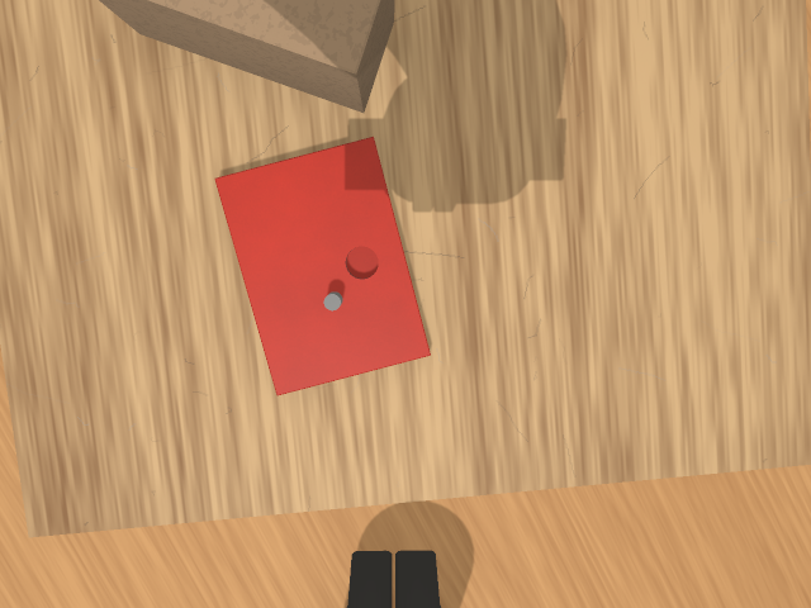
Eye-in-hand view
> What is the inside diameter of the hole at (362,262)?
15 mm
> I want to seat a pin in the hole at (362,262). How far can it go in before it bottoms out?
6 mm
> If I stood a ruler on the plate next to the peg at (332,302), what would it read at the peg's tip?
12 mm
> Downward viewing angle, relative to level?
84 degrees
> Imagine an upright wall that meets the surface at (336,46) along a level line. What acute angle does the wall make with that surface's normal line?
0 degrees
